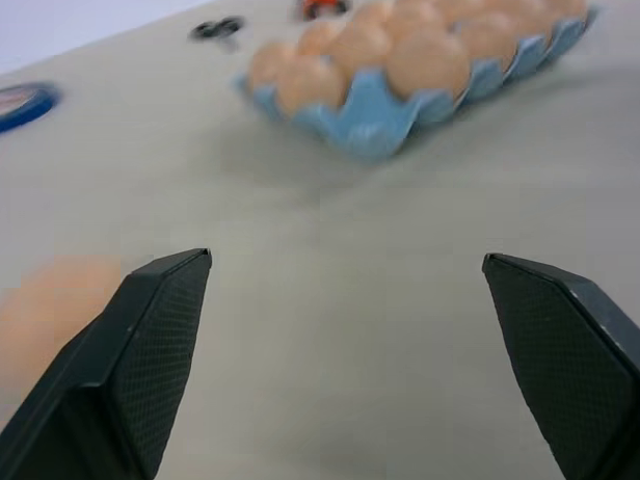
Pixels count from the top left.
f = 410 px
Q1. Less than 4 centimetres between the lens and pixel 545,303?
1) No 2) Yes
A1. 1)

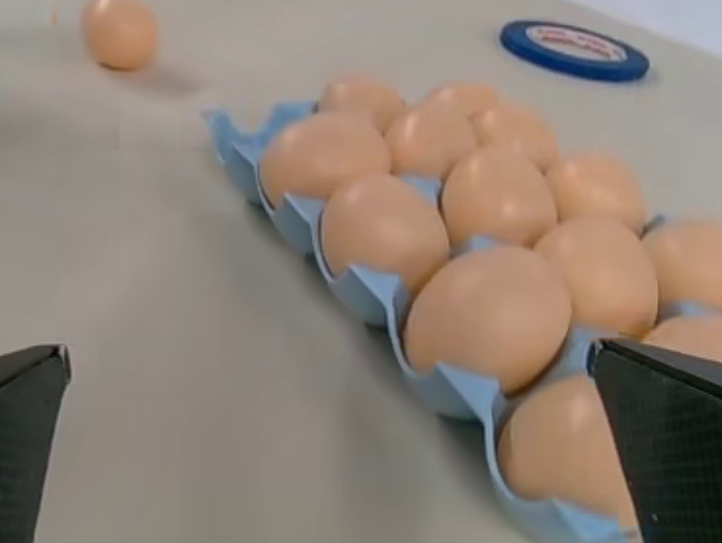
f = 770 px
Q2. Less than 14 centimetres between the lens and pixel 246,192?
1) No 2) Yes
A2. 1)

